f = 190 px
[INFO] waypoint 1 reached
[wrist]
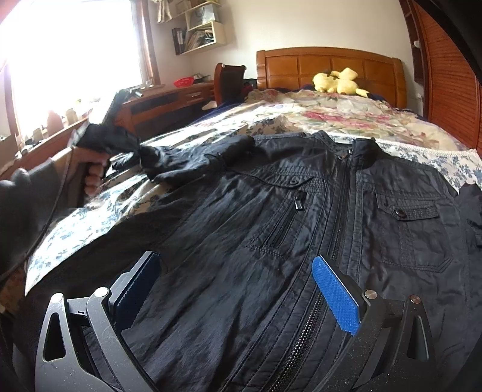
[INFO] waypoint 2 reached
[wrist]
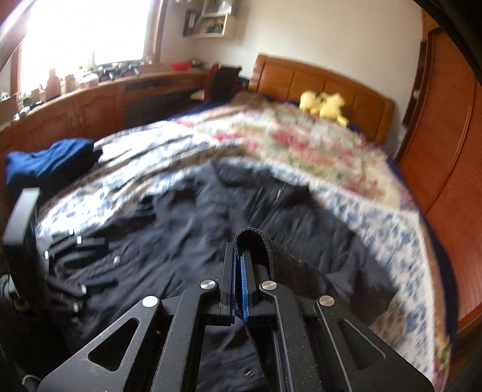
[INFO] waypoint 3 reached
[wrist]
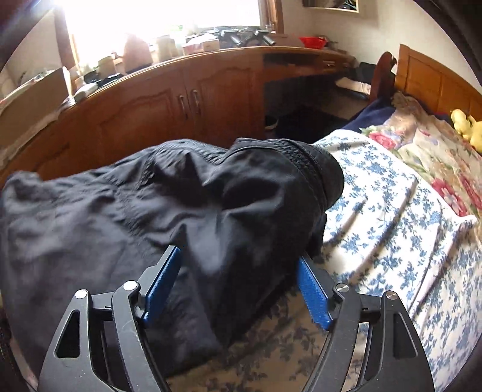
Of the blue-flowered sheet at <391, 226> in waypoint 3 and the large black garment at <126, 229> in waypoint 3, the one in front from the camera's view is the large black garment.
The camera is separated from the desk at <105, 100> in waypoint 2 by 33.7 inches.
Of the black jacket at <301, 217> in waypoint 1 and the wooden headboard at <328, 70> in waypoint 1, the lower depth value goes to the black jacket.
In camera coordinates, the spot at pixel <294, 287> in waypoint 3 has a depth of 8.5 inches.
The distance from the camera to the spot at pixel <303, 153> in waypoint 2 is 32.5 inches.
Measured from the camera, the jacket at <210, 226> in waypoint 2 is 14.7 inches away.
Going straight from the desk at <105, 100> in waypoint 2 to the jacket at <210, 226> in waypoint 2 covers 46.1 inches.
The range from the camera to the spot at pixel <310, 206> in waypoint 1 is 8.9 inches.
